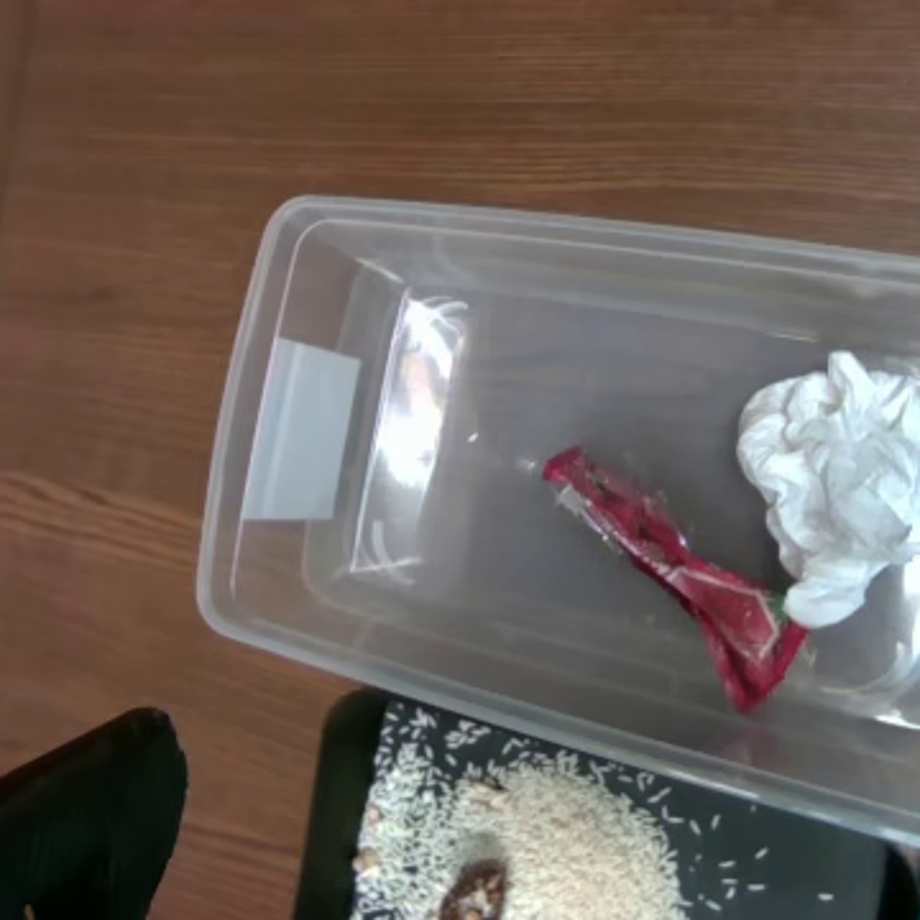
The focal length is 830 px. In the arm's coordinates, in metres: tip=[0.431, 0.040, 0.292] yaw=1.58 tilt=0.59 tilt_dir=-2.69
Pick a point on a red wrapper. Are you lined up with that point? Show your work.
Red wrapper: at (752, 637)
Where the gripper would land: (754, 586)
Offset right in the image ≈ 0.000 m
Offset up in the image ≈ -0.022 m
Image right, in the arm's axes = (cos(yaw), sin(yaw)) = (cos(1.58), sin(1.58)) = (-0.009, 1.000)
Image up, in the arm's axes = (-sin(yaw), cos(yaw)) = (-1.000, -0.009)
Move = offset right · image right + offset up · image up = 0.000 · (-0.009, 1.000) + (-0.022) · (-1.000, -0.009) = (0.022, 0.000) m
New position = tip + move = (0.431, 0.040) + (0.022, 0.000) = (0.453, 0.040) m
Length of the move = √(0.022² + 0.000²) = 0.022 m
Lined up (within 0.02 m)? 0.022 ≥ 0.02, so no
